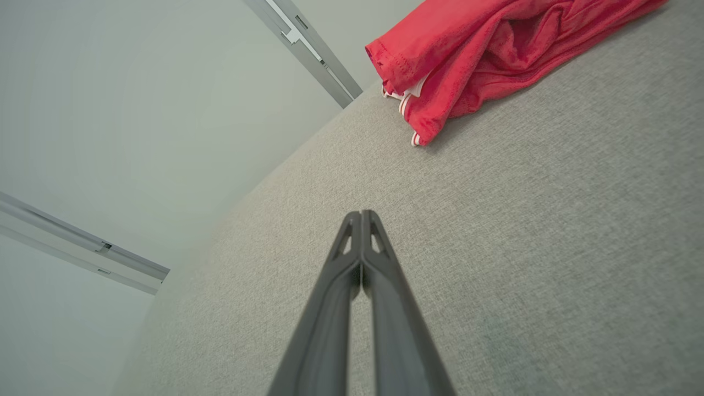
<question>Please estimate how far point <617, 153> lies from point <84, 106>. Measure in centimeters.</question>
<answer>104.0 centimeters</answer>
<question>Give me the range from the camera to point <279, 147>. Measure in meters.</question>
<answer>0.816 meters</answer>
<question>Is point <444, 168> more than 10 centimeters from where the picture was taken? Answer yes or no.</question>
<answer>Yes</answer>
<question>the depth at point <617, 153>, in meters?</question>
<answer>0.143 meters</answer>
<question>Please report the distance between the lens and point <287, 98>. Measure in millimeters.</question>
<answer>733 millimeters</answer>
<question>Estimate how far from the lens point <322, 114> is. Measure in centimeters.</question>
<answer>76.9 centimeters</answer>
